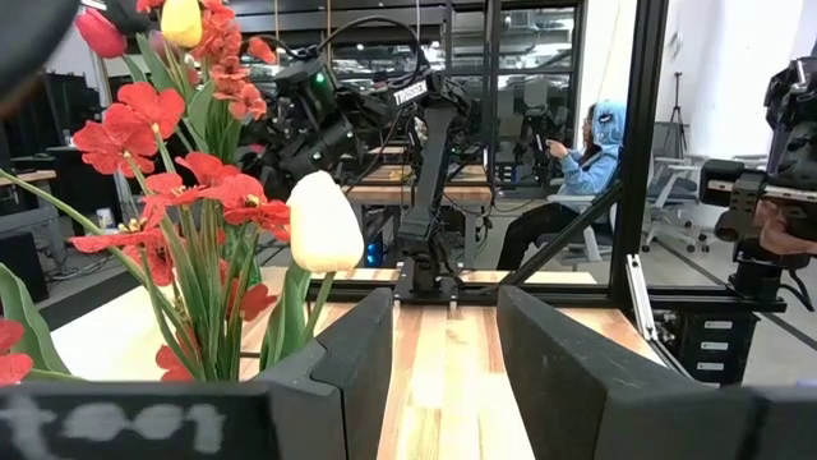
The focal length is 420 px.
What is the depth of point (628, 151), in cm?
69.8
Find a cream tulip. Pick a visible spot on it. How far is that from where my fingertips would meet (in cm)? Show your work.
Where the fingertips would meet: pixel (449, 306), depth: about 11.0 cm
Cream tulip: pixel (324, 229), depth: about 20.0 cm
Ahead = object depth - fingertip depth = 20.0 - 11.0 = 9.0 cm
Right of the fingertips: about -5.2 cm
Down from the fingertips: about -2.1 cm
Straight-line distance = sqrt(ahead^2 + right^2 + down^2) = sqrt(9.0^2 + (-5.2)^2 + (-2.1)^2) = 10.6 cm
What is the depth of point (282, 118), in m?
0.501
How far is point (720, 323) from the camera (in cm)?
74.8
